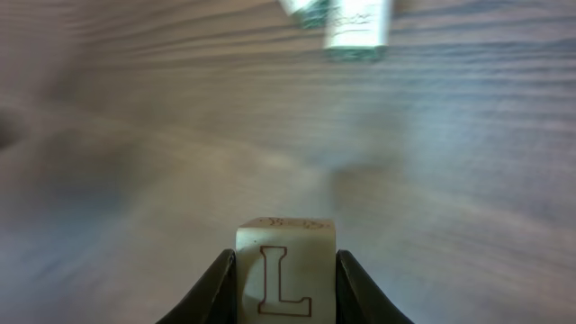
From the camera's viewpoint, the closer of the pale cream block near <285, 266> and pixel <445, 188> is the pale cream block near <285, 266>.
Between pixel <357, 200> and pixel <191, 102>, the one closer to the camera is pixel <357, 200>.
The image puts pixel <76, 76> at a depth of 0.27 m.
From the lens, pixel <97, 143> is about 0.26 m away.
